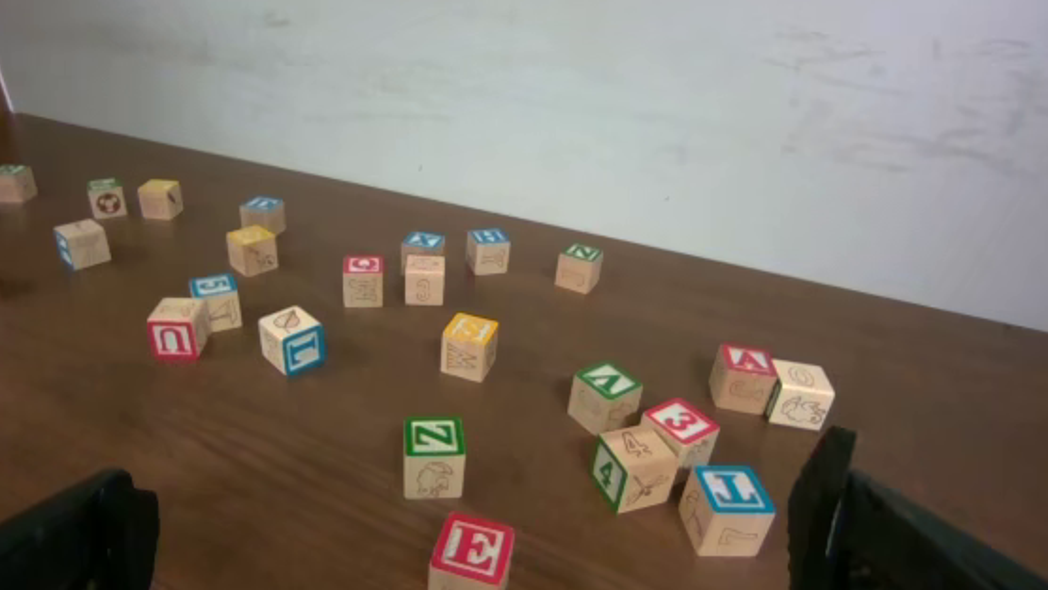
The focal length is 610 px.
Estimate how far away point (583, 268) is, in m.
0.52
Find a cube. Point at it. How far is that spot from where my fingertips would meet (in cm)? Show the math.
Where the fingertips would meet: pixel (442, 507), depth ≈ 9.5 cm
Cube: pixel (726, 509), depth ≈ 28.3 cm
Ahead = object depth - fingertip depth = 28.3 - 9.5 = 18.8 cm
Right of the fingertips ≈ 13.2 cm
Down from the fingertips ≈ 7.1 cm
Total distance = √(ahead² + right² + down²) = √(18.8² + 13.2² + 7.1²) = 24.0 cm
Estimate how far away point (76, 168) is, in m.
0.74
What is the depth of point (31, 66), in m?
0.90
